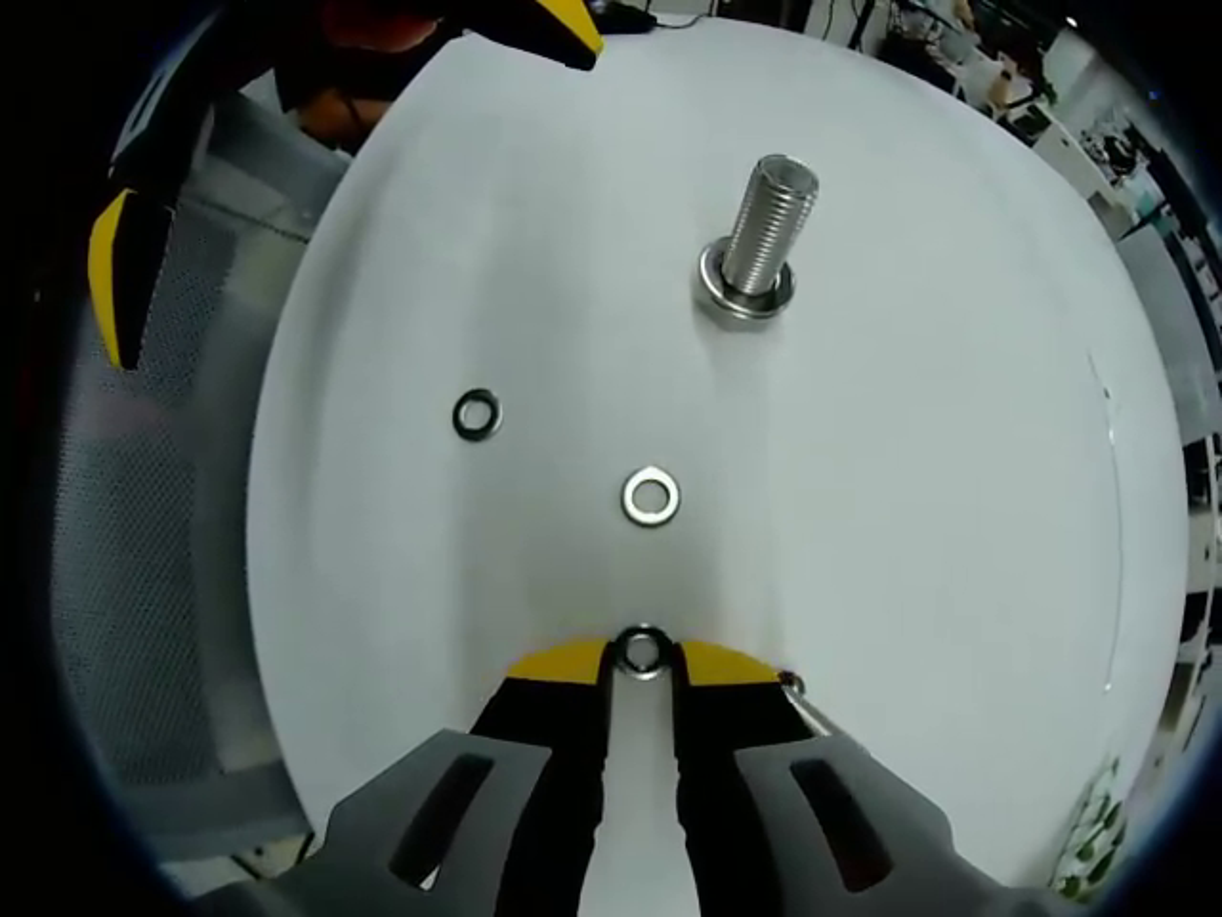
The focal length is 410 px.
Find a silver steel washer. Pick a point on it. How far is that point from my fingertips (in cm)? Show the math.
Where the fingertips would meet: pixel (637, 653), depth ≈ 12.5 cm
Silver steel washer: pixel (652, 476), depth ≈ 13.2 cm
Ahead = object depth − fingertip depth = 13.2 − 12.5 = 0.7 cm
Right of the fingertips ≈ 0.5 cm
Down from the fingertips ≈ -5.9 cm
Straight-line distance = √(ahead² + right² + down²) = √(0.7² + 0.5² + (-5.9)²) = 6.0 cm
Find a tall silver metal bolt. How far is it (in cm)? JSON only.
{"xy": [745, 287], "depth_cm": 12.4}
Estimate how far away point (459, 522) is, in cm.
13.0
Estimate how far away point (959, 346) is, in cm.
14.3
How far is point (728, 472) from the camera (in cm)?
13.2
